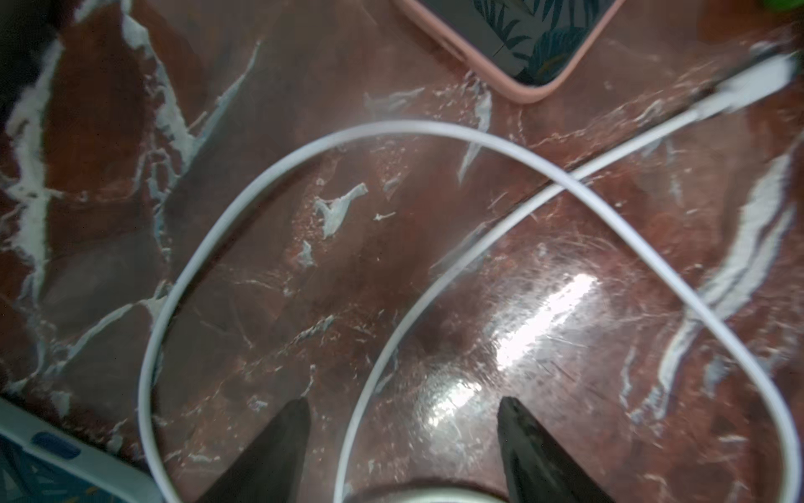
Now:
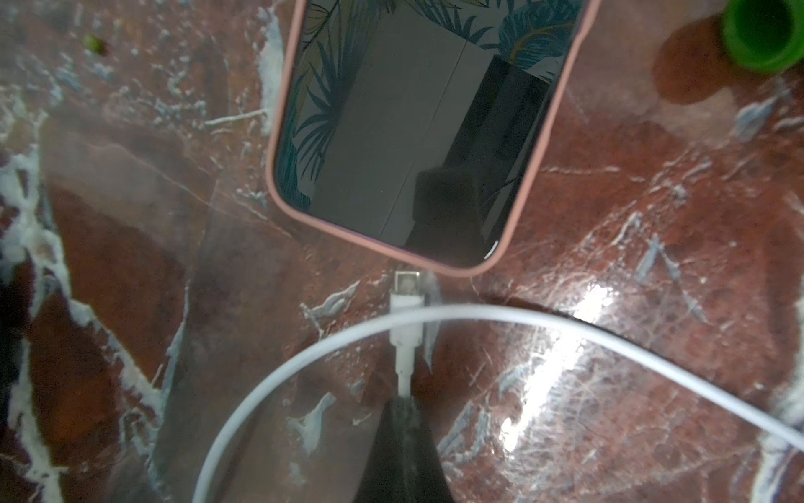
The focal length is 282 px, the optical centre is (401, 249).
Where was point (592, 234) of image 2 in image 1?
[622, 107]
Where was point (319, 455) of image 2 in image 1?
[335, 240]
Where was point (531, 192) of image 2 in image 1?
[589, 56]
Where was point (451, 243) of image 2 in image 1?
[521, 63]
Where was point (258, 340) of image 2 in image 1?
[312, 115]
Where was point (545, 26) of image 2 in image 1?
out of view
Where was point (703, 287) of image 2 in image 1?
[685, 176]
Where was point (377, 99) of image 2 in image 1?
out of view
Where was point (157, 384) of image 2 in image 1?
[194, 130]
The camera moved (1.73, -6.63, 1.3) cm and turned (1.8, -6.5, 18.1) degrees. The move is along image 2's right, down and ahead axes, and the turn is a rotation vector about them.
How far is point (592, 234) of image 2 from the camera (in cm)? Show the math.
In image 1: (622, 107)
Lens distortion: small, but non-square pixels can throw off triangulation
Estimated depth ≈ 8.3 cm
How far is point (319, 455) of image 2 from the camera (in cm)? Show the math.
In image 1: (335, 240)
Lens distortion: small, but non-square pixels can throw off triangulation
Estimated depth ≈ 10.7 cm
